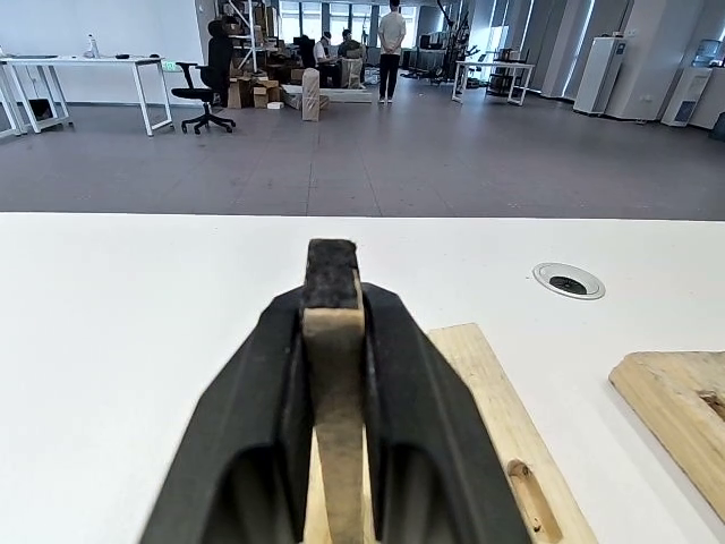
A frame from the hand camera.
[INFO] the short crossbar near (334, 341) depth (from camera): 7.0 centimetres
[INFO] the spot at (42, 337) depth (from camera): 24.0 centimetres
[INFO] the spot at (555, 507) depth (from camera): 13.9 centimetres
